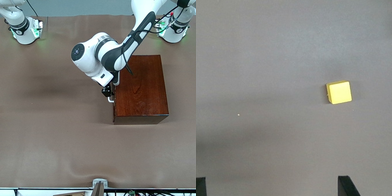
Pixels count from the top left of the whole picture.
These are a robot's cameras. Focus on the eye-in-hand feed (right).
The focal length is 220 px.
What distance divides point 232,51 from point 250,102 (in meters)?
0.143

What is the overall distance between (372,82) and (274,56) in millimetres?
267

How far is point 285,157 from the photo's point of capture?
2.026ft

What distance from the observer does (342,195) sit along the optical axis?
15.2cm

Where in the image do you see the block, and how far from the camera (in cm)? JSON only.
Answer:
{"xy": [339, 92], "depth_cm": 54.9}

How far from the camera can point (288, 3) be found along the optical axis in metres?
0.564

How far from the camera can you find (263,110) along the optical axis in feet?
1.965

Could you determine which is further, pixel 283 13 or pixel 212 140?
pixel 212 140

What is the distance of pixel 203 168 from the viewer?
618mm

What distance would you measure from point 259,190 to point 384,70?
1.555ft

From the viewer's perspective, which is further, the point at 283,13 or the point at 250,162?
the point at 250,162

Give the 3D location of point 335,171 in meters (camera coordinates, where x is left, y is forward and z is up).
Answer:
(-0.116, 0.626, -0.205)

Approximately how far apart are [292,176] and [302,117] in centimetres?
17.1

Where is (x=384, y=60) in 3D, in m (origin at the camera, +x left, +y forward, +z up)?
(-0.234, 0.588, 0.096)

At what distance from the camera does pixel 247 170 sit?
621mm

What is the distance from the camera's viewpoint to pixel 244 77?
586 mm

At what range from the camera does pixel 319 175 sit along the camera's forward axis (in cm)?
62.6
